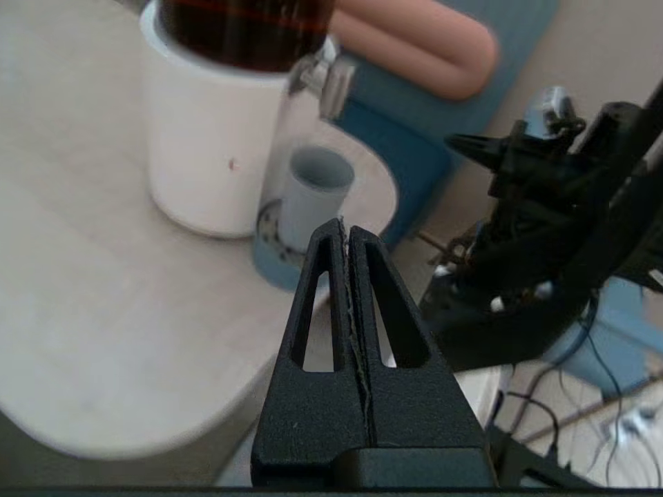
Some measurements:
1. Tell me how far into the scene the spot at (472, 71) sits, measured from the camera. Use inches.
About 48.8in from the camera.
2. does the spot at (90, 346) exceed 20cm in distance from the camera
yep
